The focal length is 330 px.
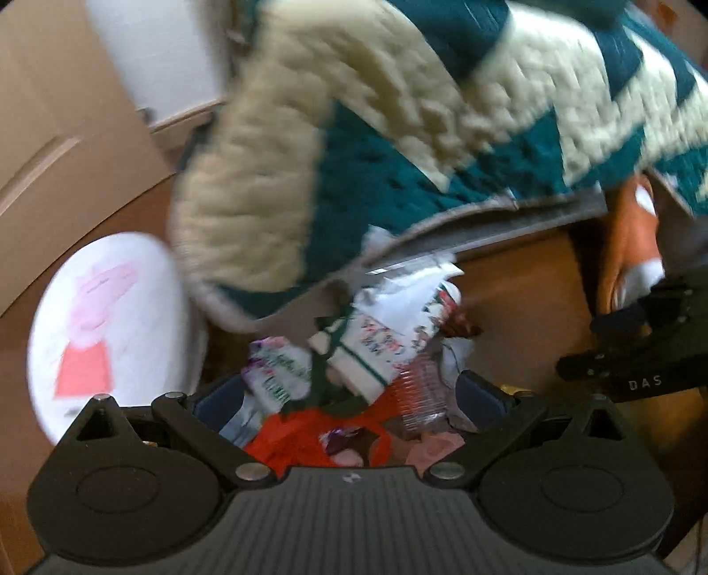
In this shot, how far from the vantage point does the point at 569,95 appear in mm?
163

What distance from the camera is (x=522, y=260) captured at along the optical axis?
484 millimetres

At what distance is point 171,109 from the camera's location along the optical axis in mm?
566

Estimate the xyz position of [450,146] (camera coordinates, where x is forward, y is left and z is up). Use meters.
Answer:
(0.211, -0.071, 0.106)

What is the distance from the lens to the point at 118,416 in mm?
73

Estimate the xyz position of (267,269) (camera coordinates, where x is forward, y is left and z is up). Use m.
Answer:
(0.191, 0.049, 0.016)

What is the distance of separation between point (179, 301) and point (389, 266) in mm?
231

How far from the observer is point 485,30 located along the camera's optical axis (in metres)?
0.123

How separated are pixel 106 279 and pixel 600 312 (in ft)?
2.311

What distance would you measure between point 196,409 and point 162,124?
74.0 centimetres

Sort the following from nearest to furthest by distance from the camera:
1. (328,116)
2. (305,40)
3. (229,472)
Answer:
1. (229,472)
2. (305,40)
3. (328,116)

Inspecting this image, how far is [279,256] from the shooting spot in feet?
0.625

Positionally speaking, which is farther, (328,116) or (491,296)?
(491,296)

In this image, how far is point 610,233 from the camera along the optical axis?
1.302 feet

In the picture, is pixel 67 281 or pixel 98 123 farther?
pixel 98 123

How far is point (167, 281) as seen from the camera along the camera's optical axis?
305mm

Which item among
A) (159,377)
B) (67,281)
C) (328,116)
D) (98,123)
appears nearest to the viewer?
(328,116)

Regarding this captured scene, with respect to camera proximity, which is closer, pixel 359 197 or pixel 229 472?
pixel 229 472

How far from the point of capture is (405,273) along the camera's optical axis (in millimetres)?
384

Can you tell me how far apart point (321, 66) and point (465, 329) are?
36.7 centimetres

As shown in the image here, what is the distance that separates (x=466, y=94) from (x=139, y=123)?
0.594 metres

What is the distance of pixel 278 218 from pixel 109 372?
261 millimetres

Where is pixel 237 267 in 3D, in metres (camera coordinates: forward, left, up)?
(0.180, 0.064, 0.016)
